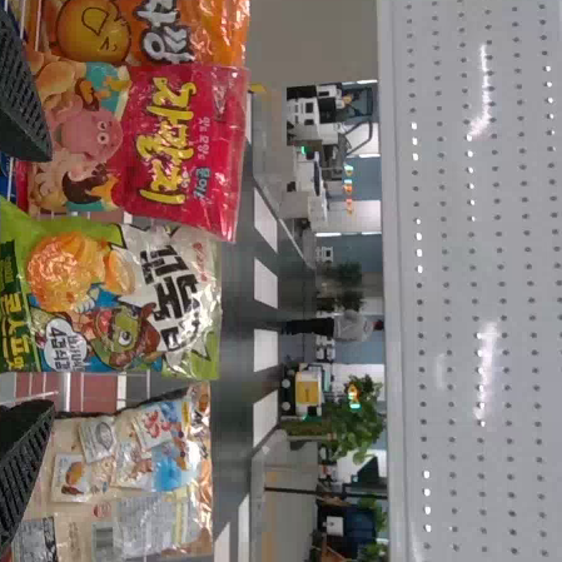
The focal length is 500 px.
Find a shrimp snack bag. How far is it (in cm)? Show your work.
Location: (89, 294)
Endpoints: (101, 372), (107, 224)
Size in the image = √((107 − 101)² + (372 − 224)²) = 148 px
Real size ≈ 13.8 cm
Depth = focal length × real size ÷ size in the image = 500 × 13.8 ÷ 148 = 46.6 cm
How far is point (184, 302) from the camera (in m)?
0.494
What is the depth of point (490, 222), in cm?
47.2
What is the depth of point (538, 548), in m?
0.425
